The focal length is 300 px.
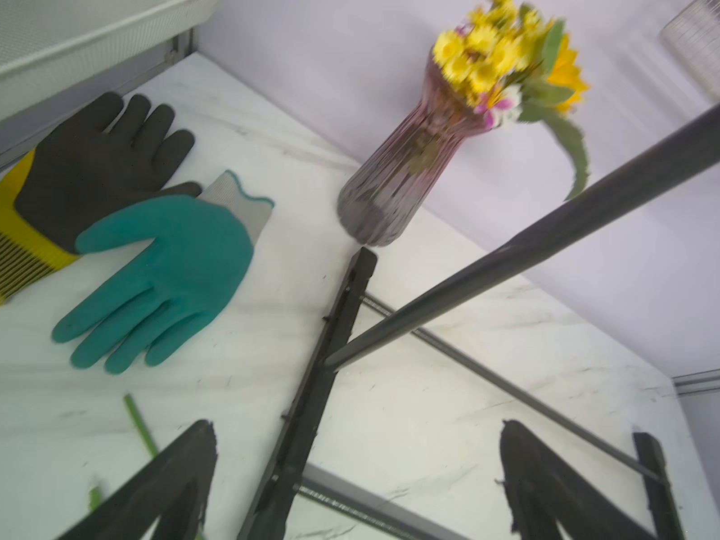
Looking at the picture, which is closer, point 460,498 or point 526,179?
point 460,498

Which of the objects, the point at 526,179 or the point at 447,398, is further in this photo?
the point at 526,179

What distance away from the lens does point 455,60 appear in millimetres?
222

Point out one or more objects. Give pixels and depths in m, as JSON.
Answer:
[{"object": "gloves", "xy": [159, 266], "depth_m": 0.273}]

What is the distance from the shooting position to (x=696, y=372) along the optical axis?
2.245ft

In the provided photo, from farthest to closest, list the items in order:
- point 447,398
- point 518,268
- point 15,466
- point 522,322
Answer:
point 522,322 > point 447,398 > point 15,466 > point 518,268

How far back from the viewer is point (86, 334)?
239 mm

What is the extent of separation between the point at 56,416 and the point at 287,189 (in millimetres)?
297

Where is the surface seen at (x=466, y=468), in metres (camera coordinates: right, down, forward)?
(0.121, 0.212, 0.346)

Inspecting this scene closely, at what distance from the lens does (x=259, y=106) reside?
17.62 inches

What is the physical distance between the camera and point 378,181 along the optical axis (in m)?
0.348

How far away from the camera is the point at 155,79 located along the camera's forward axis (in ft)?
1.254

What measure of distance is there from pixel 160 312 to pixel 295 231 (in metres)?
0.169

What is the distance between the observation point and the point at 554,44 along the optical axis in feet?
0.665

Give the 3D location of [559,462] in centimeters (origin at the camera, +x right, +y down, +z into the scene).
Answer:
(5.0, 4.5, 7.6)

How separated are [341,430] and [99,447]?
0.190 m

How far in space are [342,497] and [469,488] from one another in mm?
160

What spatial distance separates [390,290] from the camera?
1.340 feet
